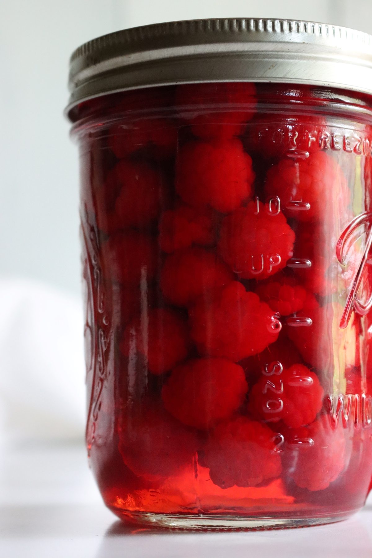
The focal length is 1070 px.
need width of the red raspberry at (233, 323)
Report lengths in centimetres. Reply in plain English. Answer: The breadth of the red raspberry at (233, 323) is about 2.0 centimeters.
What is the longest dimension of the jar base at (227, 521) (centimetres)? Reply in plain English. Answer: A ruler laid along the jar base at (227, 521) would read about 6.3 centimeters.
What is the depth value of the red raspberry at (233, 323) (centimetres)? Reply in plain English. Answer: The scene depth at the red raspberry at (233, 323) is 27.4 centimeters.
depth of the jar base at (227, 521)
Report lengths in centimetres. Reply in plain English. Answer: From the lens, the jar base at (227, 521) is about 27.6 centimeters away.
